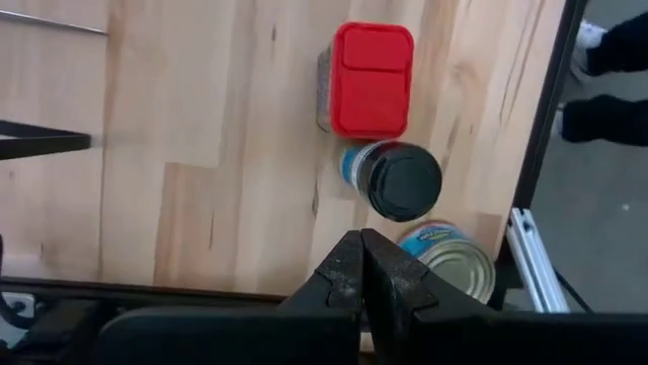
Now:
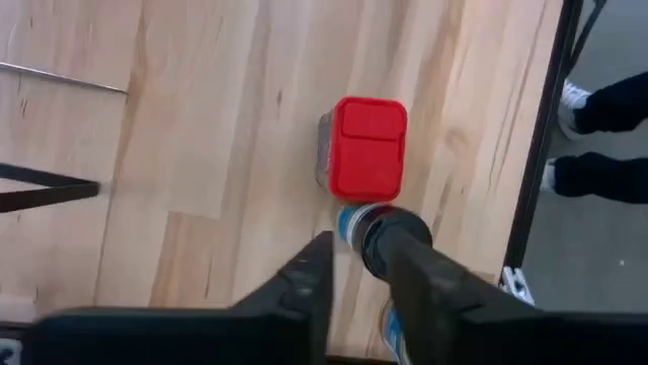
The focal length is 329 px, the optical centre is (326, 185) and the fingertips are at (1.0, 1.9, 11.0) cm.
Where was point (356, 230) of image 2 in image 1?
[361, 170]
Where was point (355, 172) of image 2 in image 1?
[359, 108]
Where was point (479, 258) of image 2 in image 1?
[487, 199]
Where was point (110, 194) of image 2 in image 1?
[103, 146]
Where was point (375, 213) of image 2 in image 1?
[380, 151]
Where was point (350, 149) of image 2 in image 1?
[353, 82]
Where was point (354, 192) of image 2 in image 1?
[358, 129]
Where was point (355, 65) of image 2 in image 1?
out of view
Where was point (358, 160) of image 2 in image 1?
[362, 94]
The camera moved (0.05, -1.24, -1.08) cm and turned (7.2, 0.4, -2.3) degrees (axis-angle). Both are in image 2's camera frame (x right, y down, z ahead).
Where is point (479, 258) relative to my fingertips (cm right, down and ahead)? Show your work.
In image 1: (487, 199)
Lens distortion: small
Corrected for the turn = (487, 199) rotated by (-7.2, -0.4, 2.3) degrees = (485, 247)
Shift in y = 247 - 258 = -11 px
Pixels from centre = 247 - 185 = 62 px
Depth = (focal length * move down - pixels from centre * move ahead) / shift = (329 * (-1.24) - 62 * (-1.08)) / (-11) = (-407.96 - (-66.96)) / (-11) = -341 / (-11) = 31.0 cm
Right of the camera = (x - centre x) * depth / focal length = (479 - 326) * 31.0 / 329 = 14.4 cm
Down from the camera = (y - centre y) * depth / focal length = (258 - 185) * 31.0 / 329 = 6.9 cm
From the fingertips = (right, down, depth) - fingertips = (14.4, 6.9, 31.0) - (1.0, 1.9, 11.0) = (13.4, 5.0, 20.0) cm
Between the fingers? no
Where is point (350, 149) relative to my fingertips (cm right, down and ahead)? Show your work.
In image 1: (353, 82)
Lens distortion: small
Corrected for the turn = (353, 82) rotated by (-7.2, -0.4, 2.3) degrees = (353, 127)
Shift in y = 127 - 149 = -22 px
Pixels from centre = 127 - 185 = -58 px
Depth = (focal length * move down - pixels from centre * move ahead) / shift = (329 * (-1.24) - (-58) * (-1.08)) / (-22) = (-407.96 - 62.64) / (-22) = -470.6 / (-22) = 21.4 cm
Right of the camera = (x - centre x) * depth / focal length = (350 - 326) * 21.4 / 329 = 1.6 cm
Down from the camera = (y - centre y) * depth / focal length = (149 - 185) * 21.4 / 329 = -2.3 cm
From the fingertips = (right, down, depth) - fingertips = (1.6, -2.3, 21.4) - (1.0, 1.9, 11.0) = (0.6, -4.2, 10.4) cm
Between the fingers? no
